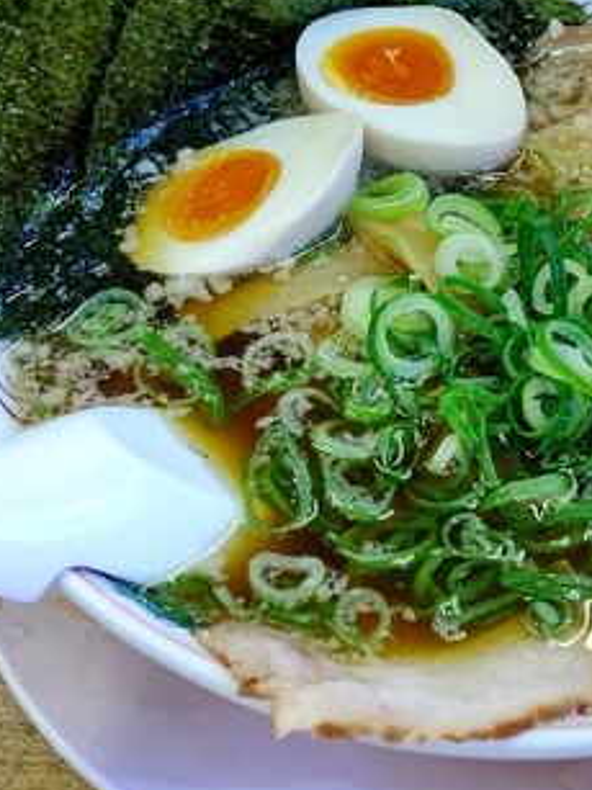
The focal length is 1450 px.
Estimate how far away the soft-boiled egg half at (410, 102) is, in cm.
32.4
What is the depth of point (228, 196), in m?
0.307
